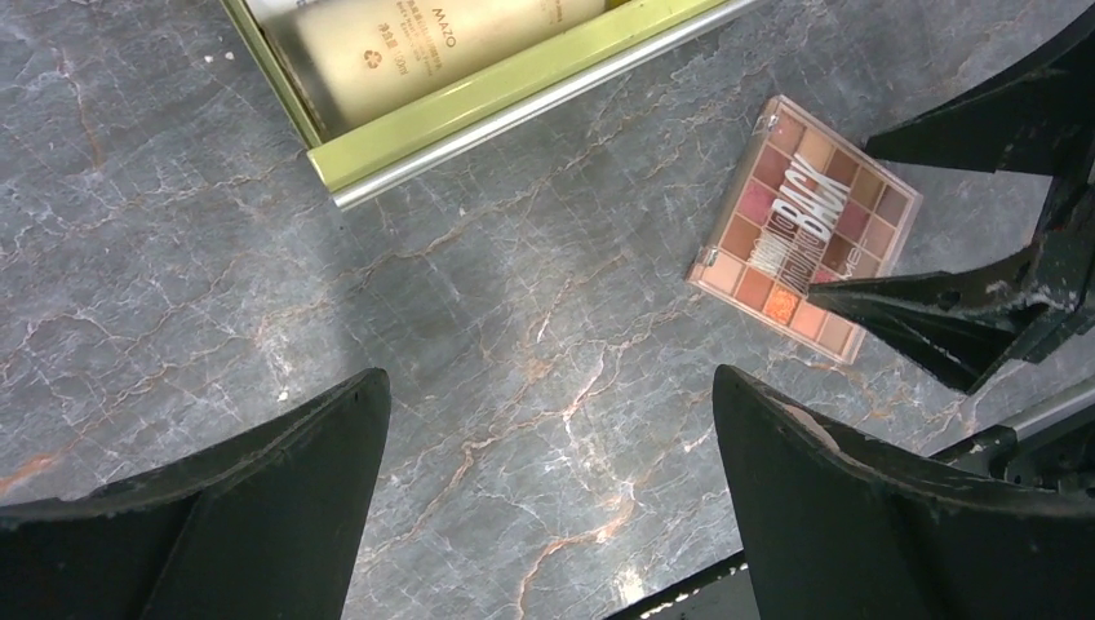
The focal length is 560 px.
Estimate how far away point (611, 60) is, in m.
0.188
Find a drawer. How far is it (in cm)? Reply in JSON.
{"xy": [461, 115], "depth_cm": 17.1}
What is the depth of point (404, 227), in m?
0.234
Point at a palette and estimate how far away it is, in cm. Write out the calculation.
Location: (819, 213)
Edges: (767, 324), (850, 143)
Span in pixels = √((850 − 767)² + (324 − 143)²) = 199 px
Actual span ≈ 10.5 cm
Distance = focal length × actual span / span in pixels = 560 × 10.5 / 199 = 29.5 cm
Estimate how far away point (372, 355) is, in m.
0.235
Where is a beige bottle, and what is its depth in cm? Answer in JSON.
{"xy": [371, 52], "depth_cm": 17.3}
